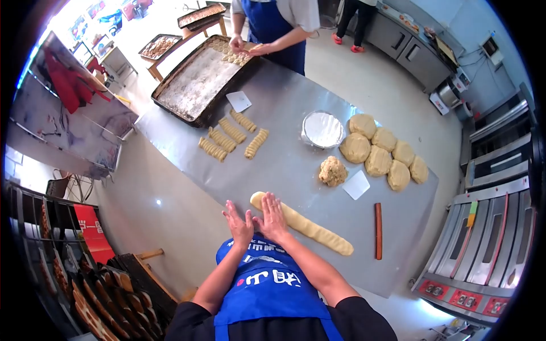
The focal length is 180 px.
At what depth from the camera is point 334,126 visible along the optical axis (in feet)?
2.597

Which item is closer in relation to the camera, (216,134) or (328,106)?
(216,134)

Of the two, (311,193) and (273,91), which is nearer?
(311,193)

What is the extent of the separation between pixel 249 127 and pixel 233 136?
88 mm

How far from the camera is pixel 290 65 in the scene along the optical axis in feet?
2.969

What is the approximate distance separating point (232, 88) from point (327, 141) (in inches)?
21.74

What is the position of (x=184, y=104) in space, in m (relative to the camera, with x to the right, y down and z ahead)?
(-0.471, -0.329, 0.784)

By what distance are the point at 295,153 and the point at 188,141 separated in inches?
20.60

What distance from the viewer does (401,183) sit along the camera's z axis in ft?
2.295

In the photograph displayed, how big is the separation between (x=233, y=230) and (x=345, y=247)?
0.461 metres

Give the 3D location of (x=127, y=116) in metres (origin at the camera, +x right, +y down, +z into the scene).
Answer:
(-1.695, -0.585, 1.427)

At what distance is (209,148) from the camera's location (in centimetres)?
75.4

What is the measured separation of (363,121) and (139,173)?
213.2 centimetres

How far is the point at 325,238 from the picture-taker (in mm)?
664

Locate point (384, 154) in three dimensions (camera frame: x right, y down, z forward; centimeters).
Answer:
(53.7, -6.2, 73.4)

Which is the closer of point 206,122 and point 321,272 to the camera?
point 321,272

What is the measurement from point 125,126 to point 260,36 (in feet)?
6.170

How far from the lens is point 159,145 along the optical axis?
2.536 ft

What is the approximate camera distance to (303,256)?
0.505 metres

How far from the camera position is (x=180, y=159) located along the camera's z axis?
2.484 feet

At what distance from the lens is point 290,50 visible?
0.847 metres
